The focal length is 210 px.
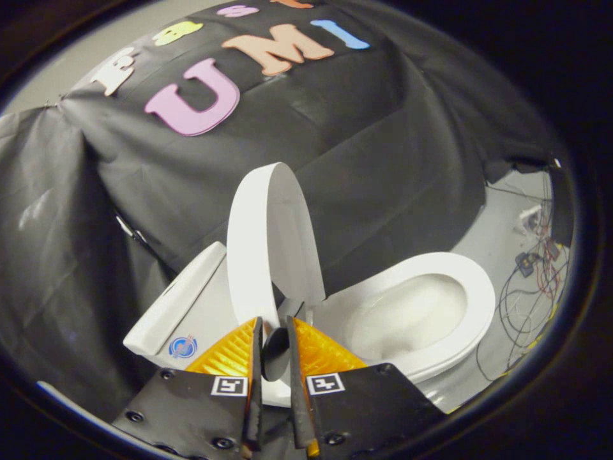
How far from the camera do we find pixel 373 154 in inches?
26.03

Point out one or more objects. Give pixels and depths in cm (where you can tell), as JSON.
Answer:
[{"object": "white toilet lid", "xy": [270, 243]}, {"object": "white seat", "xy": [477, 300]}, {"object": "open bowl", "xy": [411, 316]}, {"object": "cistern", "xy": [177, 306], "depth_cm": 24.0}]

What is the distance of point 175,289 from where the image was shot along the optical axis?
0.270 meters

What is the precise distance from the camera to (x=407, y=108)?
0.633 metres

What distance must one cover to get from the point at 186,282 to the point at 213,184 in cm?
41.2

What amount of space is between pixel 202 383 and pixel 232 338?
4.5 centimetres

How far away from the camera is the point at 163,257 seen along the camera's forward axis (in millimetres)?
594

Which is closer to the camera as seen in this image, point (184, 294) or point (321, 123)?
point (184, 294)

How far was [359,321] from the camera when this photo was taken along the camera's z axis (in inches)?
14.10

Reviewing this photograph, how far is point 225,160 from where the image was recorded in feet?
1.894

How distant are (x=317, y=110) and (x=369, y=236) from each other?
0.527 meters

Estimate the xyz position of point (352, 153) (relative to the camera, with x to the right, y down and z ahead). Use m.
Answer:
(0.159, -0.290, 0.646)

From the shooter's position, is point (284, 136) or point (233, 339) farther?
point (284, 136)

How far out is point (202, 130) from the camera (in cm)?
53.1

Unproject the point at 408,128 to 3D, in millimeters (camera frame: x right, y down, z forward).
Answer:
(418, -451, 658)

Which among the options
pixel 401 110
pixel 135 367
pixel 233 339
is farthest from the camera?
pixel 401 110

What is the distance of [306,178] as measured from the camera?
2.104 ft

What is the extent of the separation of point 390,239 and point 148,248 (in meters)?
0.865
